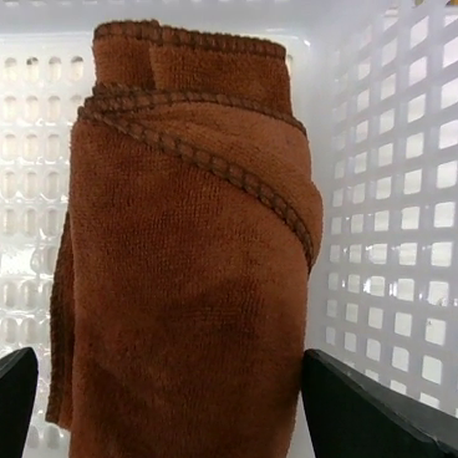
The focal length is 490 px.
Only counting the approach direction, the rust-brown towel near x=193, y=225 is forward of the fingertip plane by 17 millimetres.
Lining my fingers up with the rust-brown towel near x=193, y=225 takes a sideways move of 7 millimetres right.
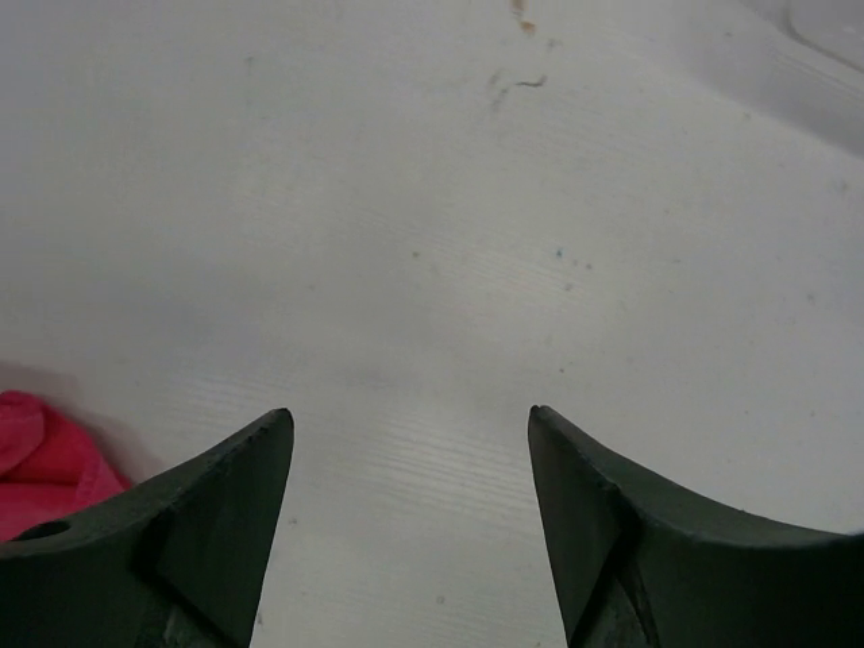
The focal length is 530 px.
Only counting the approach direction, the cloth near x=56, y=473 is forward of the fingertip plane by 32 millimetres.
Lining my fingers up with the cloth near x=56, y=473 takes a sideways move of 171 millimetres left.
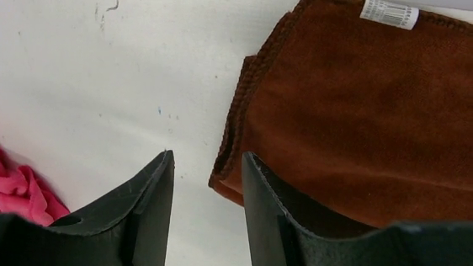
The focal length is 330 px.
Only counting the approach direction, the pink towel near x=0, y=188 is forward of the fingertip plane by 129 millimetres.
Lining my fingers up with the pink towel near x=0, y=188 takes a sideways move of 285 millimetres left.
